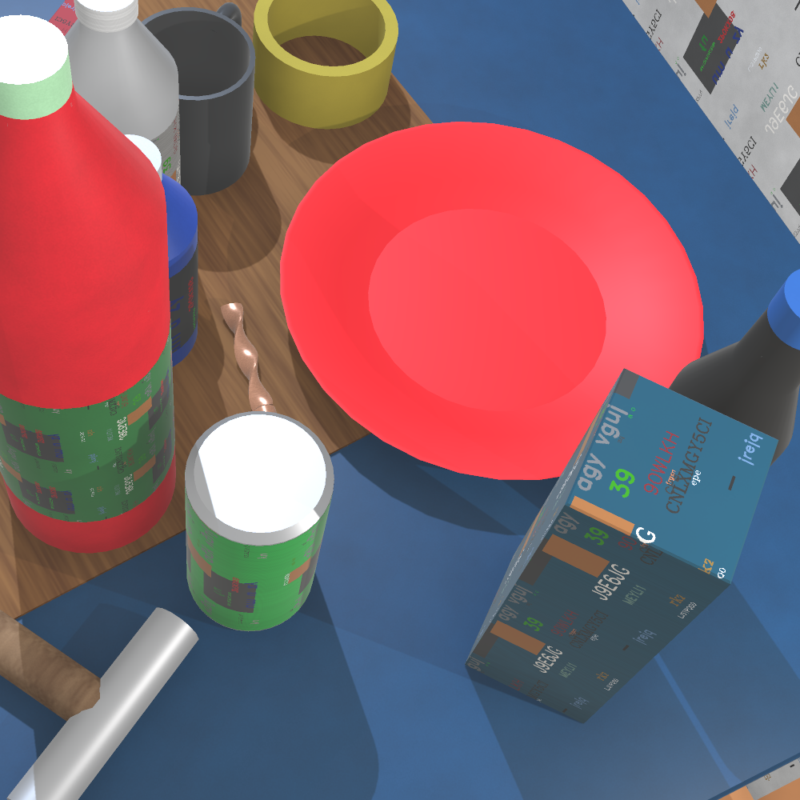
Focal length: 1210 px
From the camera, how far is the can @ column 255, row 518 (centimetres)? 52.2 cm
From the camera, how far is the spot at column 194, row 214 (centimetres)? 61.5 cm
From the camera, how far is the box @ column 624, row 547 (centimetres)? 46.4 cm
